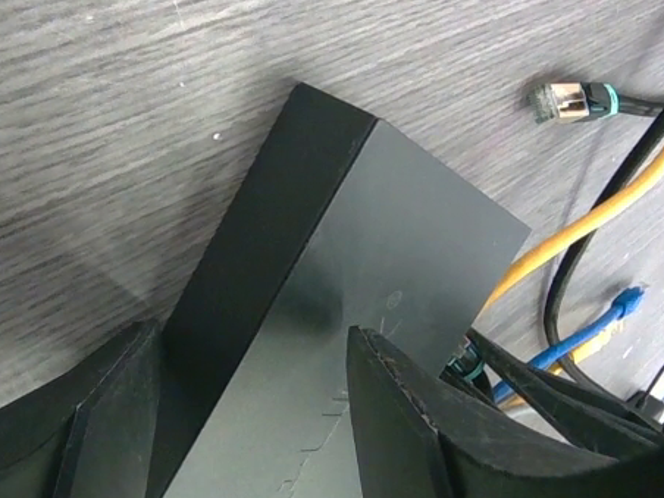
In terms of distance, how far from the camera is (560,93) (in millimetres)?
217

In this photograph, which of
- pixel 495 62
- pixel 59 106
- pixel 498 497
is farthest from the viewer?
pixel 495 62

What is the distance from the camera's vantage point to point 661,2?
0.249 m

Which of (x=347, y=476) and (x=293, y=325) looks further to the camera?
(x=347, y=476)

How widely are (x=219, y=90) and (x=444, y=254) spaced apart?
78 millimetres

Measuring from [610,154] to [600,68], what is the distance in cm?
5.9

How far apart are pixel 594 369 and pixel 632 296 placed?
0.091m

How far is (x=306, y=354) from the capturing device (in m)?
0.154

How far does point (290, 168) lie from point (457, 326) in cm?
8.7

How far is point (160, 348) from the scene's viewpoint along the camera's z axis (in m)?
0.141

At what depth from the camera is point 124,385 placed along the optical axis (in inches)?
4.09

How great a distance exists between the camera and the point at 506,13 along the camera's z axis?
0.183 meters

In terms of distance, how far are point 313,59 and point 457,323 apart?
96 mm

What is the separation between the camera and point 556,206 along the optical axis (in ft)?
0.910

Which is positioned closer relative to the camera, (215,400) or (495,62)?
(215,400)

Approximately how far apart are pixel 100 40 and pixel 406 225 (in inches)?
3.24

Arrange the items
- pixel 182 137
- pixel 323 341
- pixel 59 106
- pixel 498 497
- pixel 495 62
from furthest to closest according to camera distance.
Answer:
pixel 495 62
pixel 323 341
pixel 182 137
pixel 59 106
pixel 498 497

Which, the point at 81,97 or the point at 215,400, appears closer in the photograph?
the point at 81,97

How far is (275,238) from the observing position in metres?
0.138

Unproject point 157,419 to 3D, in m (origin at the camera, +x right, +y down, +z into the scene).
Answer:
(-0.042, 0.041, 0.148)

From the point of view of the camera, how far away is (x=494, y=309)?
28.7 cm

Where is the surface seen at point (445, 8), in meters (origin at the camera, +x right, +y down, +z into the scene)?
(0.028, -0.061, 0.164)

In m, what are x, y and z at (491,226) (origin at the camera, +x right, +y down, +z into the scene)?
(0.044, -0.006, 0.183)
